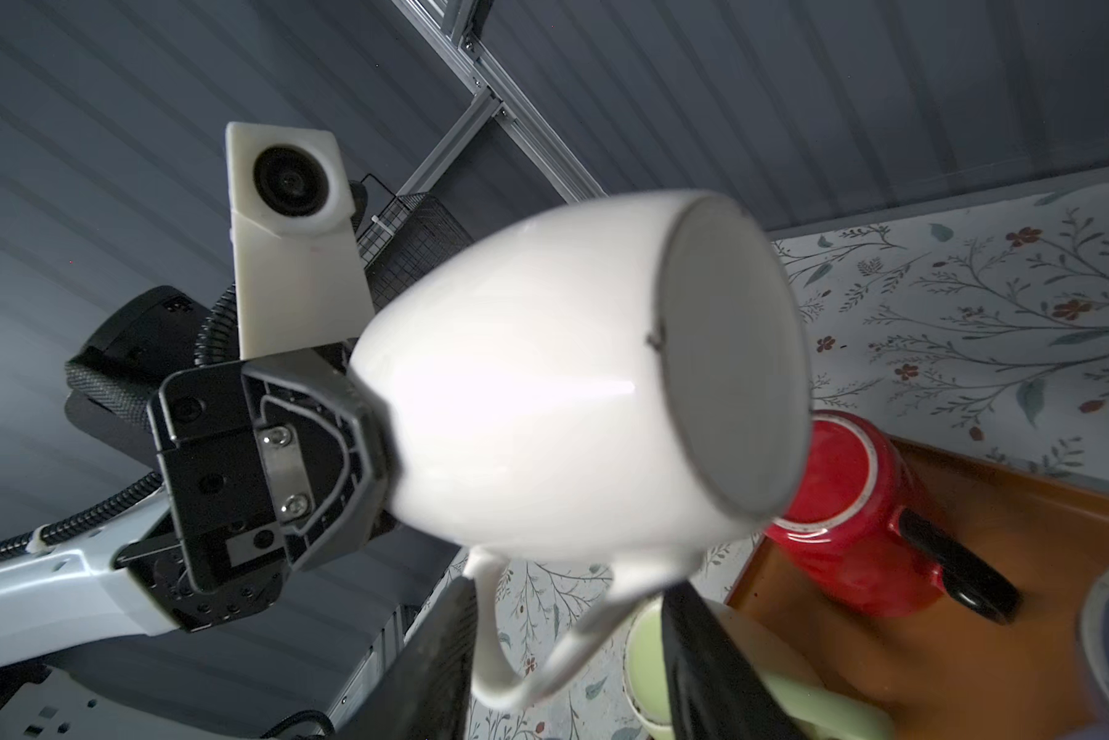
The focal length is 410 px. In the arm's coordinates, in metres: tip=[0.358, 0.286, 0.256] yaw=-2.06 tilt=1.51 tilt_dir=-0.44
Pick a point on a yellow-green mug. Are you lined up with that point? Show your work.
Yellow-green mug: pixel (823, 713)
Going straight down, the gripper lands at: (566, 597)
Gap right in the image ~ -0.002 m
Gap up in the image ~ 0.026 m (measured parallel to the ground, though from here the point appears below the landing spot)
Image right, in the arm's axes = (cos(yaw), sin(yaw)) = (cos(-2.06), sin(-2.06)) = (-0.470, -0.883)
Image up, in the arm's axes = (-sin(yaw), cos(yaw)) = (0.883, -0.470)
Move = gap right * image right + gap up * image up = -0.002 * (-0.470, -0.883) + 0.026 * (0.883, -0.470) = (0.024, -0.010) m
Target = tip + move = (0.358, 0.286) + (0.024, -0.010) = (0.382, 0.276) m
Distance to move = sqrt(0.024**2 + (-0.010)**2) = 0.026 m
Lined up (within 0.02 m)? 0.026 >= 0.02, so no
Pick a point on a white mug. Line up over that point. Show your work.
White mug: pixel (585, 374)
Going straight down, the gripper lands at: (566, 597)
Gap right in the image ~ 0.043 m
Gap up in the image ~ -0.006 m (measured parallel to the ground, though from here the point appears above the landing spot)
Image right, in the arm's axes = (cos(yaw), sin(yaw)) = (cos(-2.06), sin(-2.06)) = (-0.470, -0.883)
Image up, in the arm's axes = (-sin(yaw), cos(yaw)) = (0.883, -0.470)
Move = gap right * image right + gap up * image up = 0.043 * (-0.470, -0.883) + (-0.006) * (0.883, -0.470) = (-0.026, -0.035) m
Target = tip + move = (0.358, 0.286) + (-0.026, -0.035) = (0.332, 0.251) m
Distance to move = sqrt((-0.026)**2 + (-0.035)**2) = 0.044 m
Lined up before moving (within 0.02 m)? 0.044 >= 0.02, so no
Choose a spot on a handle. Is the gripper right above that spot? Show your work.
Handle: pixel (975, 584)
Going straight down, the gripper lands at: (566, 597)
Gap right in the image ~ 0.080 m
Gap up in the image ~ 0.054 m
Image right, in the arm's axes = (cos(yaw), sin(yaw)) = (cos(-2.06), sin(-2.06)) = (-0.470, -0.883)
Image up, in the arm's axes = (-sin(yaw), cos(yaw)) = (0.883, -0.470)
Move = gap right * image right + gap up * image up = 0.080 * (-0.470, -0.883) + 0.054 * (0.883, -0.470) = (0.010, -0.096) m
Target = tip + move = (0.358, 0.286) + (0.010, -0.096) = (0.368, 0.190) m
Distance to move = sqrt(0.010**2 + (-0.096)**2) = 0.097 m
Lined up (within 0.02 m)? 0.097 >= 0.02, so no
